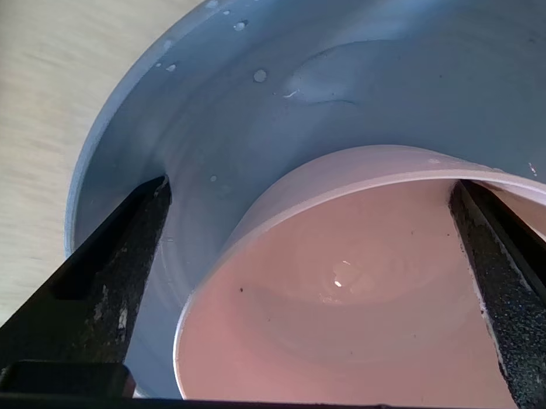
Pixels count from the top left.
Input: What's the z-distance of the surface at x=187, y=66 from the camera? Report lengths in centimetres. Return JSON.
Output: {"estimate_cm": 11.6}
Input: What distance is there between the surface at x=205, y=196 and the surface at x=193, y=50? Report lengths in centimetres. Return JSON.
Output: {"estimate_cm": 5.0}
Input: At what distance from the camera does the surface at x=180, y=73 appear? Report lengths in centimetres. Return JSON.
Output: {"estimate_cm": 11.7}
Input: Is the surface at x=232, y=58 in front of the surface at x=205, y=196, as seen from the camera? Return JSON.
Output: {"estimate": true}
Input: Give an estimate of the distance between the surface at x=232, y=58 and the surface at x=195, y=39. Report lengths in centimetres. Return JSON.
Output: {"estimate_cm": 1.2}
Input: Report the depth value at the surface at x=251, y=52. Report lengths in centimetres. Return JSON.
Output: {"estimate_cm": 11.7}
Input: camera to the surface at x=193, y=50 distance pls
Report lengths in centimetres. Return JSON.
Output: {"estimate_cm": 11.4}
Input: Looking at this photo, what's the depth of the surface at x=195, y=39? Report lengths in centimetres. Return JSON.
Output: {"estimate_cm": 11.2}
